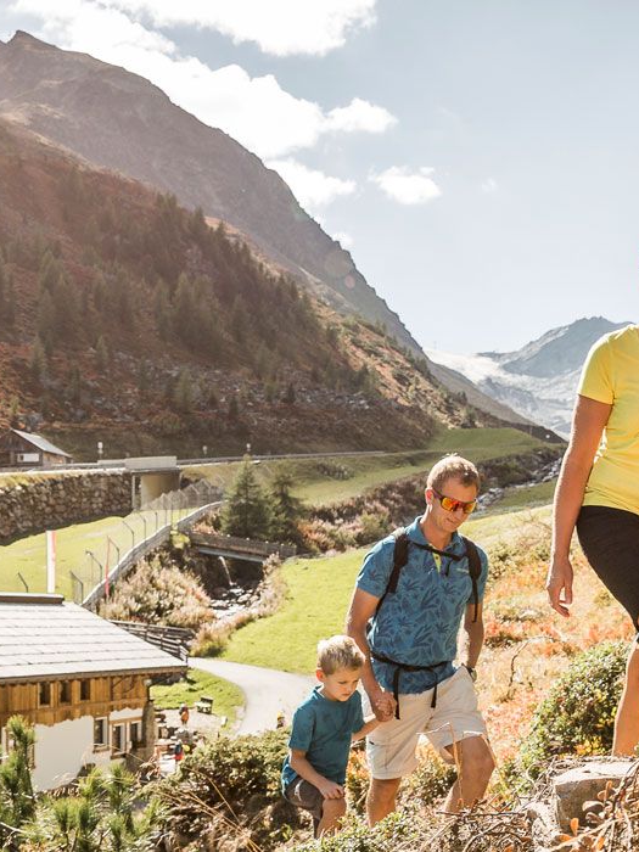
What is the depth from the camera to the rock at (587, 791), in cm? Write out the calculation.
Opposite edges: (558, 825), (626, 759)
True size parallel to the image plane ≈ 24.4 cm
Size in pixels = √((626 - 558)² + (825 - 759)²) = 95 px
Focal length ≈ 1060 px
Distance = focal length · true size / size in pixels = 1060 · 24.4 / 95 = 272.3 cm
